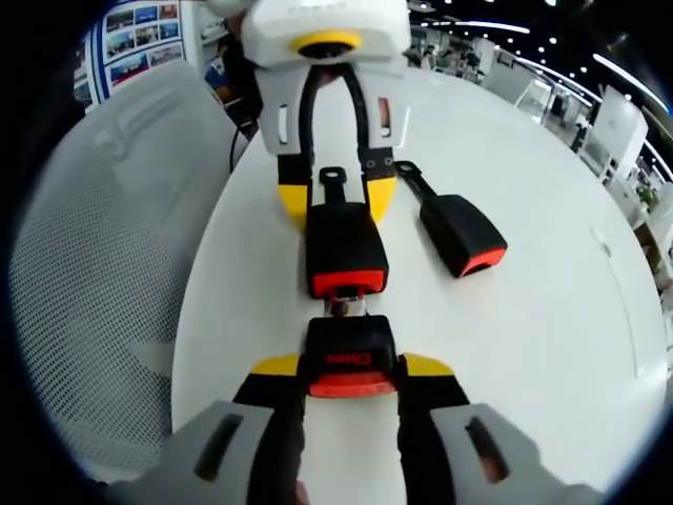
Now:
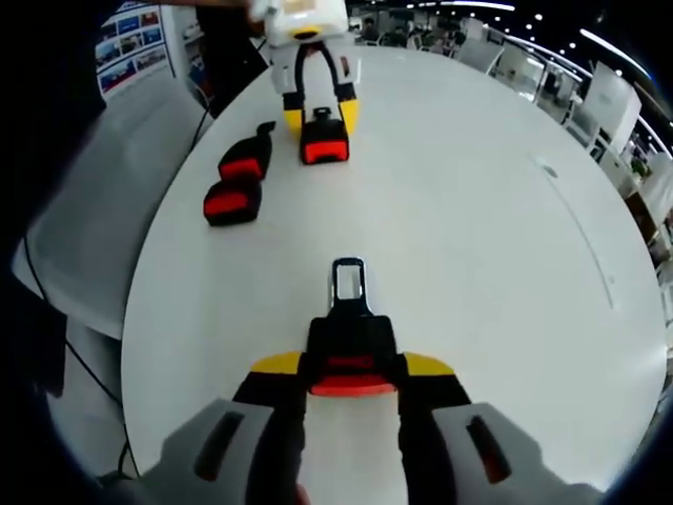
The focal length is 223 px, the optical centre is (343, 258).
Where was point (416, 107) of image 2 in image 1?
[502, 168]
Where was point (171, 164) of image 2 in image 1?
[187, 209]
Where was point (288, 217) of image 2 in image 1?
hidden
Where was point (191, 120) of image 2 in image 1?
[216, 139]
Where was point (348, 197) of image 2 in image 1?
[493, 335]
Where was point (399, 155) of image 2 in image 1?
[520, 256]
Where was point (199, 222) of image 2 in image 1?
hidden
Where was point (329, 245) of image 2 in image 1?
hidden
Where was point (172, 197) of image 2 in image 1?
[198, 282]
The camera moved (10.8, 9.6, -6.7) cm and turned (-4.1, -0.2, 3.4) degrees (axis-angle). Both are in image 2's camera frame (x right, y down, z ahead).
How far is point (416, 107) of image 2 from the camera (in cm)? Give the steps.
In image 1: (502, 168)
Lens distortion: too large to triangulate
Depth ≈ 31.5 cm
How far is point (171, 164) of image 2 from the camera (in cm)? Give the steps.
In image 1: (187, 209)
Lens distortion: too large to triangulate
Depth ≈ 25.9 cm
